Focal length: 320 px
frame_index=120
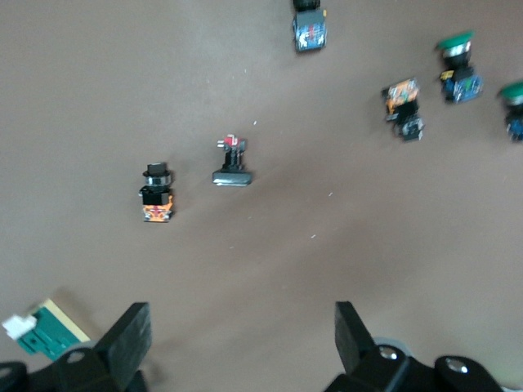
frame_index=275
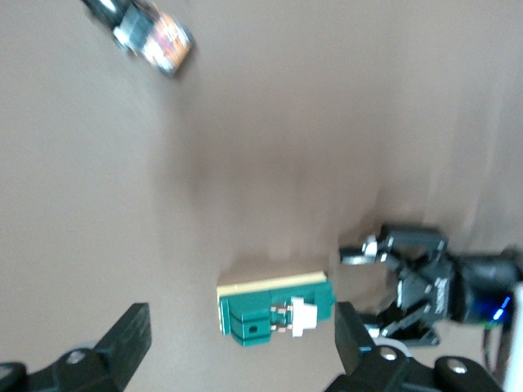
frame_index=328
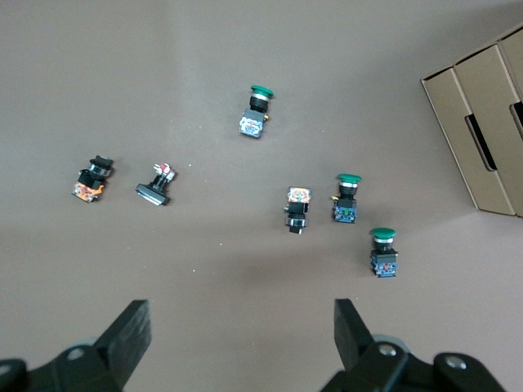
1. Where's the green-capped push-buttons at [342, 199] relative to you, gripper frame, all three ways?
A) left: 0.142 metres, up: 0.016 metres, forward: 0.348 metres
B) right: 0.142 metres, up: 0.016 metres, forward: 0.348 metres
B)
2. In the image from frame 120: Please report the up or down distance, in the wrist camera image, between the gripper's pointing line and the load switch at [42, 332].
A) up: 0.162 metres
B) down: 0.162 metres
B)
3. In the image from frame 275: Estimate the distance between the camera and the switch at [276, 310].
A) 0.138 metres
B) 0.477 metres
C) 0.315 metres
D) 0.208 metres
C)
